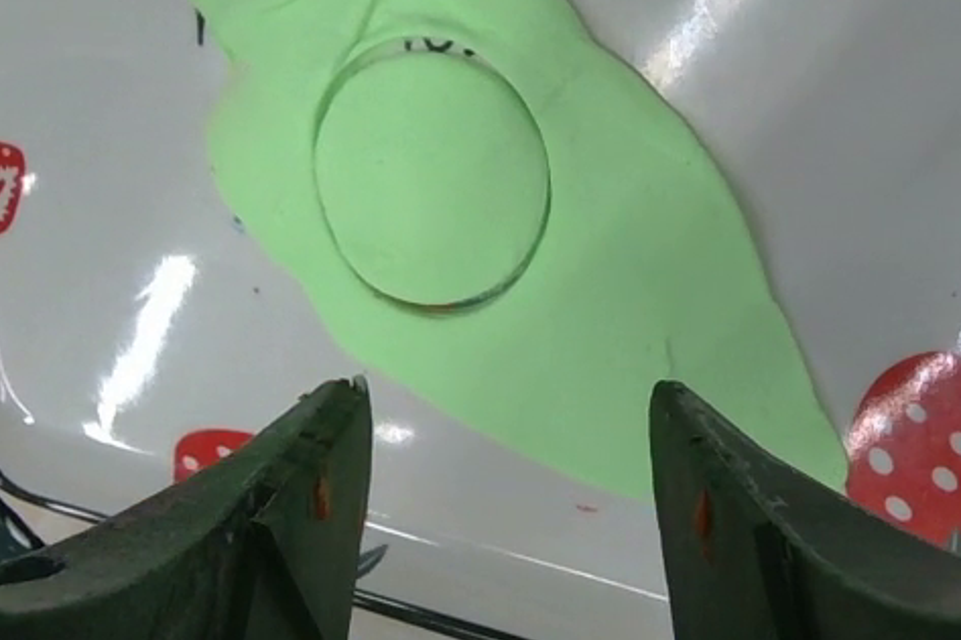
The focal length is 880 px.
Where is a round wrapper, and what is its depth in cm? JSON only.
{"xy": [431, 179], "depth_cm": 22.0}
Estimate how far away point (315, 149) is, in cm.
23.2
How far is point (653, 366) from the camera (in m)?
0.213
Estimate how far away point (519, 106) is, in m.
0.204
